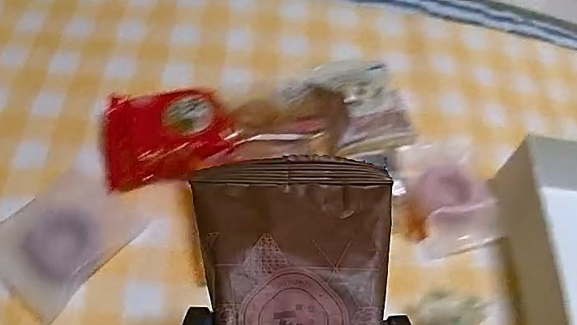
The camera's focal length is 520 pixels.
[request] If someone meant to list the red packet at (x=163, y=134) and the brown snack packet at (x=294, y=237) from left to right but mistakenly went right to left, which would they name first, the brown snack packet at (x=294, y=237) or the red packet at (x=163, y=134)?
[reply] The brown snack packet.
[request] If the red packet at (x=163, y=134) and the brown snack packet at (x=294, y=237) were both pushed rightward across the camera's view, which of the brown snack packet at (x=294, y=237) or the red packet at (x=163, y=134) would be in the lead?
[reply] The brown snack packet.
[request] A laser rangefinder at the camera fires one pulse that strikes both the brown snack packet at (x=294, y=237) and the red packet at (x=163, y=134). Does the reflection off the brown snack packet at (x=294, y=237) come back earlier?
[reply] Yes.
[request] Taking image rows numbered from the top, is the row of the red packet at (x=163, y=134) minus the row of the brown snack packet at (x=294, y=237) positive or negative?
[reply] Negative.
